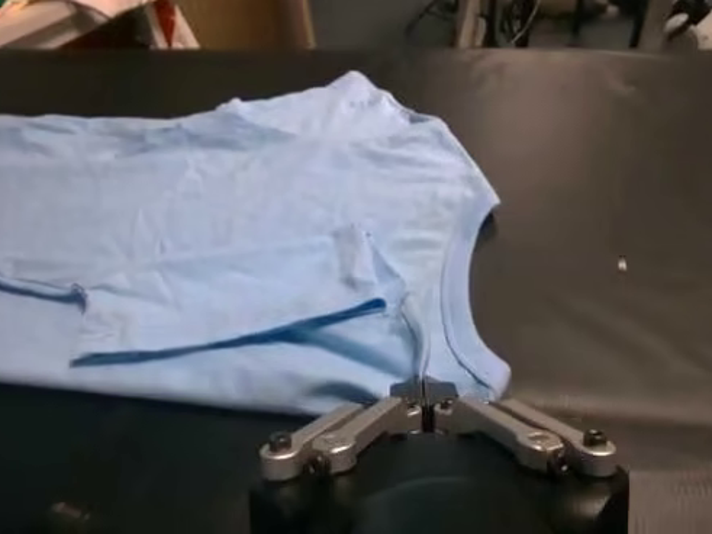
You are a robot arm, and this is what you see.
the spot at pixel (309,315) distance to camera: 27 cm
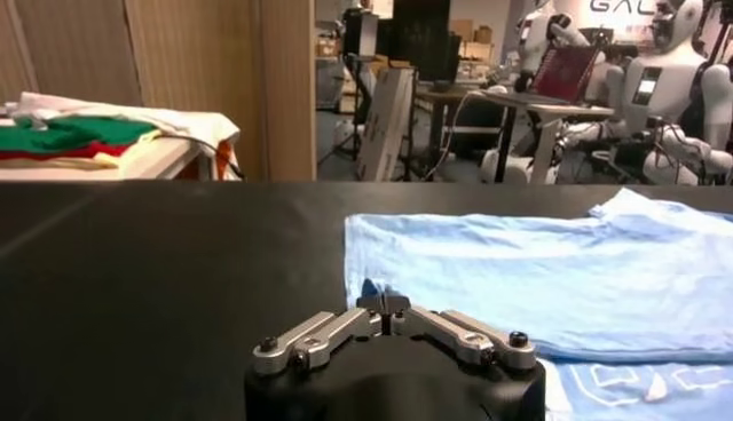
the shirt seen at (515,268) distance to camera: 35 cm
